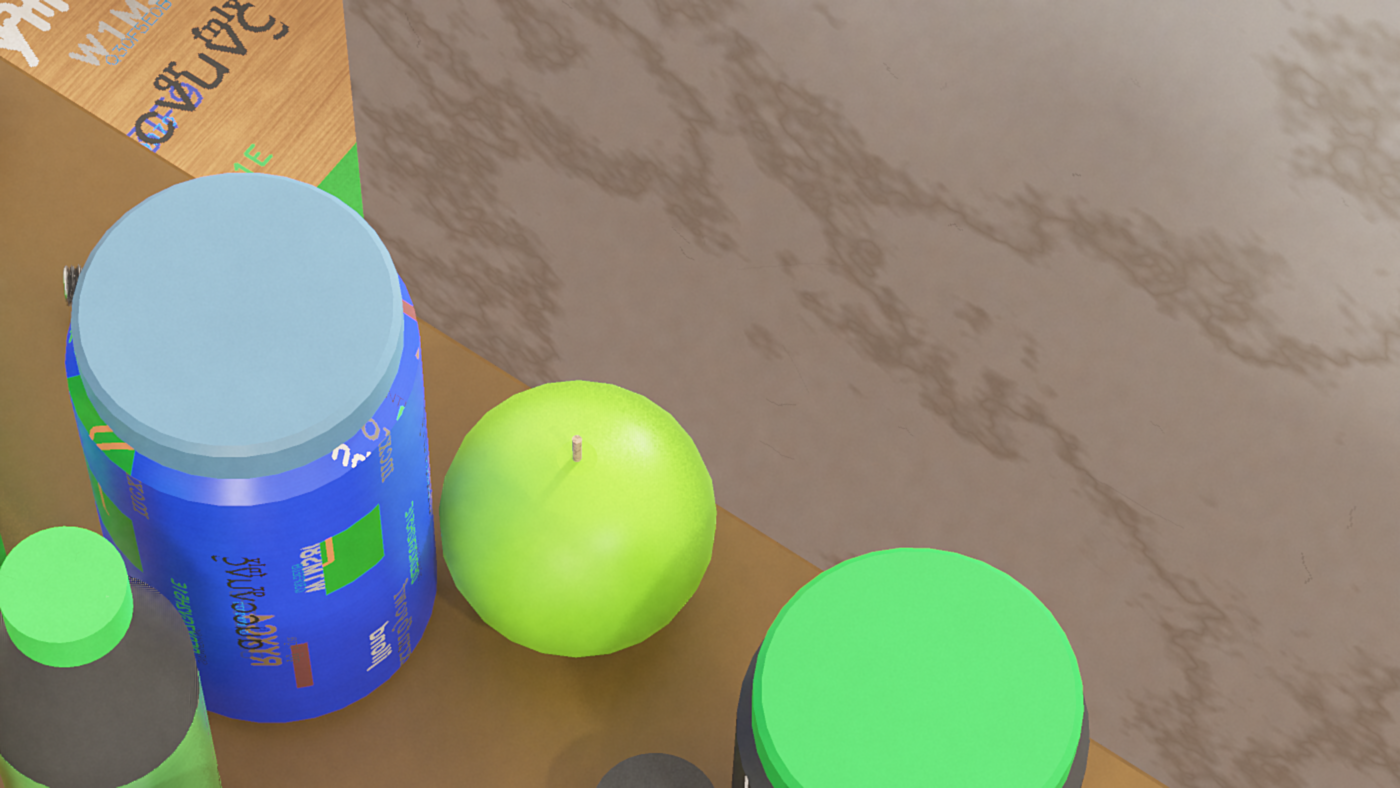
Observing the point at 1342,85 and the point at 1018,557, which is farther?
the point at 1018,557

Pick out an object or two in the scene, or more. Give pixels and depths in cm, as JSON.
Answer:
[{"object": "jar", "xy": [260, 437], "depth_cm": 94.1}]

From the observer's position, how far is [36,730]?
94.7cm

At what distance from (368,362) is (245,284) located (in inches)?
1.46

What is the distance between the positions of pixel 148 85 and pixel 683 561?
1.102 meters

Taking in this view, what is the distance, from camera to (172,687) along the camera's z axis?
95.6 centimetres

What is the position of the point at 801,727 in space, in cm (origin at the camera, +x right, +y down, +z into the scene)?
(2.4, 8.0, 95.9)

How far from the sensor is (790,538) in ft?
5.509

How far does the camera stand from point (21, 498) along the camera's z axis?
3.613ft

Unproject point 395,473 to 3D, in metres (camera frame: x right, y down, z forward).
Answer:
(-0.075, 0.020, 0.986)

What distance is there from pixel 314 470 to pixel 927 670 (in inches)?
6.12

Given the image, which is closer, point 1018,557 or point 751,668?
point 751,668

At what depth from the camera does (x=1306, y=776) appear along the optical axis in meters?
1.557

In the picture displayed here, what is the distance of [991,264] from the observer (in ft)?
4.613

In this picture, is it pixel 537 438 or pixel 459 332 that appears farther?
pixel 459 332

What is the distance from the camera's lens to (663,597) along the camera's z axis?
104.4cm

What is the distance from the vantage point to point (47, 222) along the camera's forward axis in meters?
1.145

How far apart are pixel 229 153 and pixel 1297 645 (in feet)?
2.559
